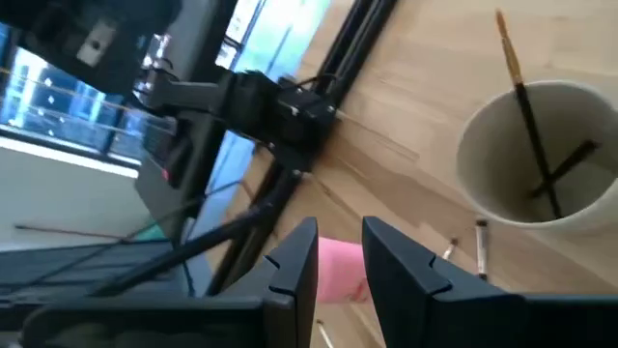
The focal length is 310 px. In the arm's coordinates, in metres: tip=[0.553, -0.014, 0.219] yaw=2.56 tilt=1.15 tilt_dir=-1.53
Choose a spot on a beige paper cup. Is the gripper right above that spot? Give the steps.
Beige paper cup: pixel (502, 184)
Spot straight below the gripper: (565, 283)
Offset right in the picture ~ 0.004 m
Offset up in the picture ~ 0.056 m
Picture right, in the arm's axes = (cos(yaw), sin(yaw)) = (cos(2.56), sin(2.56)) = (-0.836, 0.549)
Picture up, in the arm's axes = (-sin(yaw), cos(yaw)) = (-0.549, -0.836)
Move = offset right * picture right + offset up * picture up = 0.004 * (-0.836, 0.549) + 0.056 * (-0.549, -0.836) = (-0.034, -0.045) m
Target = tip + move = (0.553, -0.014) + (-0.034, -0.045) = (0.519, -0.059) m
Length of the move = sqrt((-0.034)**2 + (-0.045)**2) = 0.056 m
Lined up (within 0.02 m)? 0.056 >= 0.02, so no
